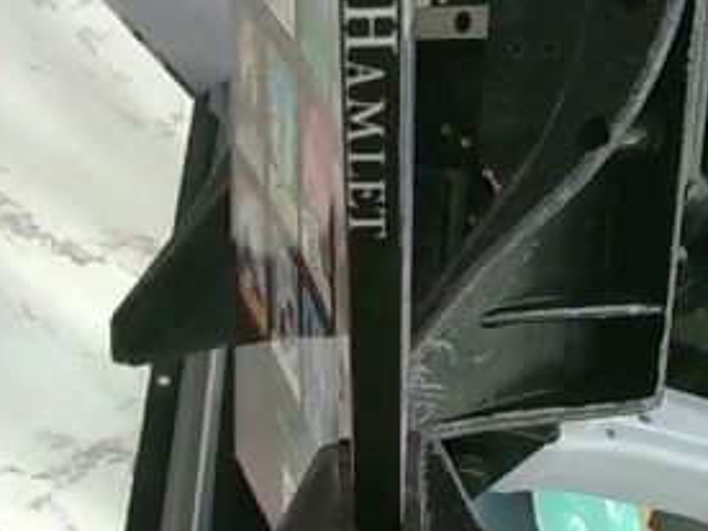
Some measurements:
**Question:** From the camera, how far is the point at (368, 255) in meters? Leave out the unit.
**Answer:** 0.088

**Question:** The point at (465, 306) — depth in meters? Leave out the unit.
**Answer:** 0.203

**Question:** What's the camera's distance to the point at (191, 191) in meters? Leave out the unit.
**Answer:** 0.593

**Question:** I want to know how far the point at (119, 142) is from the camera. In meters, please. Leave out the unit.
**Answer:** 0.528

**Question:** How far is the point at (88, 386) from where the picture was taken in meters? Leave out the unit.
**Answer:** 0.428

